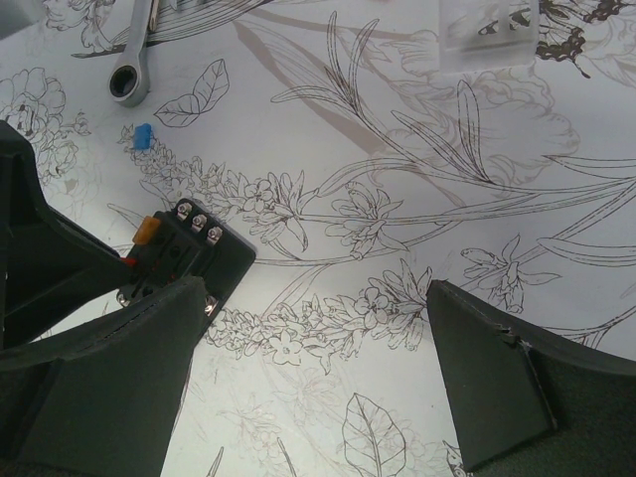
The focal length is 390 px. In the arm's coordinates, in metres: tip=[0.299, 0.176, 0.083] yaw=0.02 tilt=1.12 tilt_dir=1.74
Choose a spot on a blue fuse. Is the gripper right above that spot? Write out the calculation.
Blue fuse: at (142, 136)
Spot straight below the gripper: (353, 301)
Offset right in the picture ~ -0.155 m
Offset up in the picture ~ 0.124 m
Picture right, in the arm's axes = (cos(yaw), sin(yaw)) = (cos(0.02), sin(0.02)) = (1.000, 0.020)
Picture up, in the arm's axes = (-sin(yaw), cos(yaw)) = (-0.020, 1.000)
Move = offset right * picture right + offset up * picture up = -0.155 * (1.000, 0.020) + 0.124 * (-0.020, 1.000) = (-0.157, 0.121) m
Target = tip + move = (0.299, 0.176) + (-0.157, 0.121) = (0.142, 0.297) m
Distance to move = sqrt((-0.157)**2 + 0.121**2) = 0.198 m
Lined up (within 0.02 m)? 0.198 >= 0.02, so no
